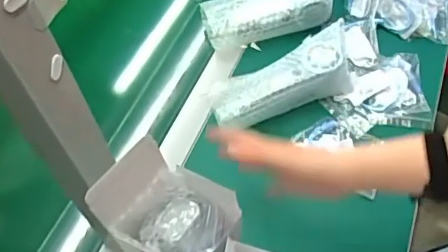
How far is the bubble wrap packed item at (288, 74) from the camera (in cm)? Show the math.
Edges: (216, 121), (345, 54)
Actual size ≈ 20.2 cm
Size in the image = √((345 − 216)² + (121 − 54)²) = 145 px
Focal length ≈ 500 px
Depth = focal length × actual size / size in the image = 500 × 20.2 / 145 = 69.7 cm
